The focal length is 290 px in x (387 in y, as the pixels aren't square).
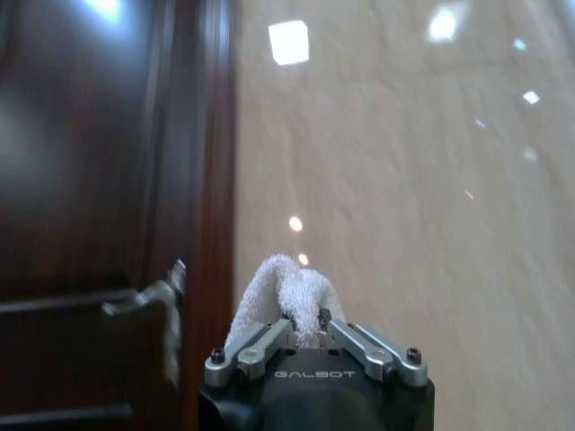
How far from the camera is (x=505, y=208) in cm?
36.9

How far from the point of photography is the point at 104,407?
1.473 feet

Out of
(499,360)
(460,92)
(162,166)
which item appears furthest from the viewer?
(162,166)

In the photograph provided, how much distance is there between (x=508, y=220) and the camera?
365mm

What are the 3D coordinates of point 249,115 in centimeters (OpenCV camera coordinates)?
(-6.4, -12.4, 45.6)

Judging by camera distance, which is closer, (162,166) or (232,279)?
(232,279)

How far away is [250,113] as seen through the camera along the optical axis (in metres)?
0.457

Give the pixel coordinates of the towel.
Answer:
[280, 292]

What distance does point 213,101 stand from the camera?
444mm

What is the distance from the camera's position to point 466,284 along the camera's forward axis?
1.149 ft

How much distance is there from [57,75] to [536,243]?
2.754 ft

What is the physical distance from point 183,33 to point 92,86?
203mm

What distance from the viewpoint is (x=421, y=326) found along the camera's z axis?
343 millimetres

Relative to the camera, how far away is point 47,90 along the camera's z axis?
571 mm

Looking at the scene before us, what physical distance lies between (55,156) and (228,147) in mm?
366

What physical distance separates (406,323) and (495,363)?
99 mm

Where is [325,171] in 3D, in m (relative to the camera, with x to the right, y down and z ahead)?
(0.050, -0.052, 0.413)
